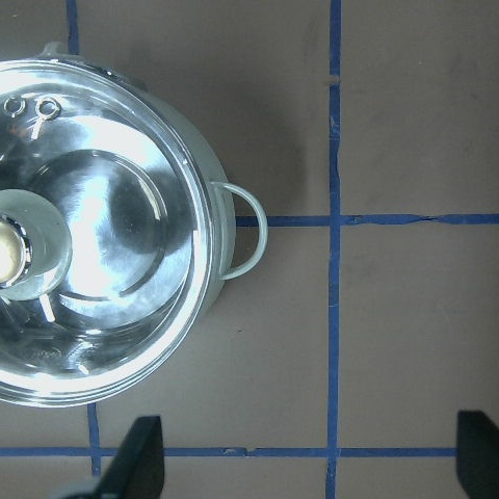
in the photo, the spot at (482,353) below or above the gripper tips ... above
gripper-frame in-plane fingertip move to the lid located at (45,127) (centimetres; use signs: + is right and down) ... -19, -14
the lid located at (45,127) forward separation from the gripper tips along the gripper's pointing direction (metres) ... 0.24
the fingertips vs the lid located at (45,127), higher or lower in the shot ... lower
